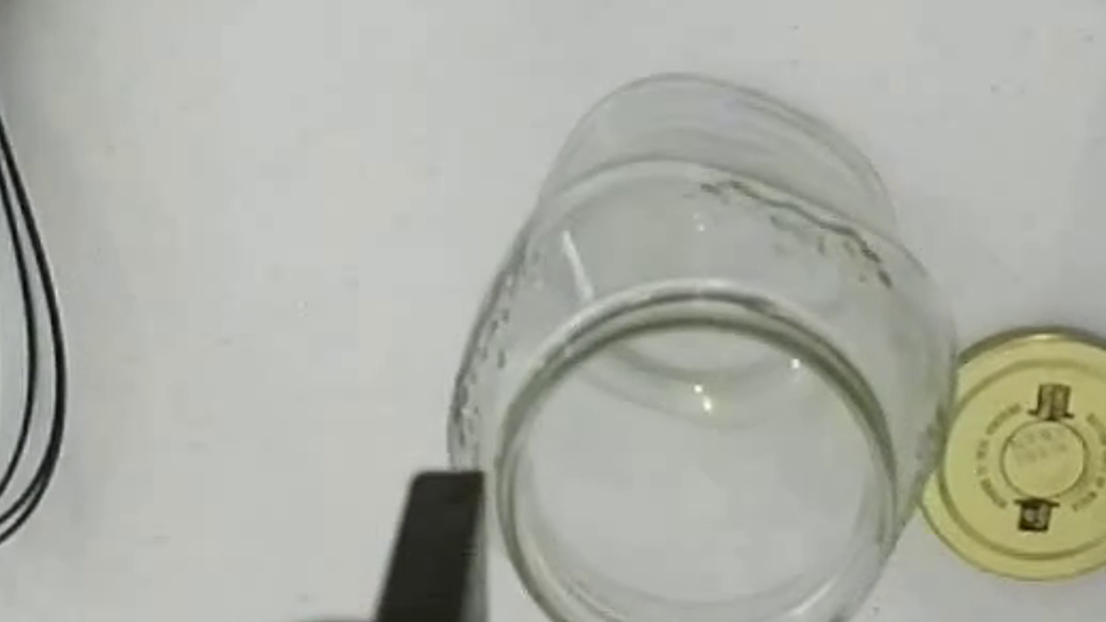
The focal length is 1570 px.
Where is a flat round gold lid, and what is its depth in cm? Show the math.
Location: (1055, 454)
Edge pixels: (1025, 581), (1093, 336)
Apparent size = √((1093 − 1025)² + (581 − 336)²) = 254 px
Actual size ≈ 6.6 cm
Depth = focal length × actual size / apparent size = 1570 × 6.6 / 254 = 40.8 cm
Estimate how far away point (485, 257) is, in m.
0.398
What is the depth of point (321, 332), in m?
0.406
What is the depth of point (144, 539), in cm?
42.7
